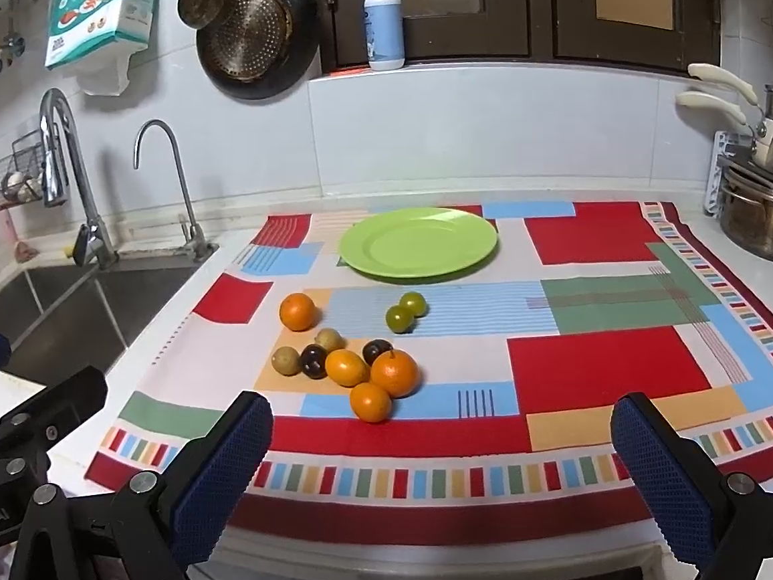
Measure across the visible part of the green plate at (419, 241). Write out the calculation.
Actual size ≈ 21.8 cm
Edge pixels: (340, 243), (496, 243)
Size in the image = 496 - 340 = 156 px
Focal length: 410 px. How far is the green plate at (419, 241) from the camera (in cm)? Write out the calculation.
Distance from the camera = focal length · actual size / size in the image = 410 · 21.8 / 156 = 57.3 cm
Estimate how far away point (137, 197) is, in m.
0.681
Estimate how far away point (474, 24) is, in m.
0.606
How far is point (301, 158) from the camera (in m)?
0.657
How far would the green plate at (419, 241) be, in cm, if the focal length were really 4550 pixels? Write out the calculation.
Distance from the camera = focal length · actual size / size in the image = 4550 · 21.8 / 156 = 635.8 cm
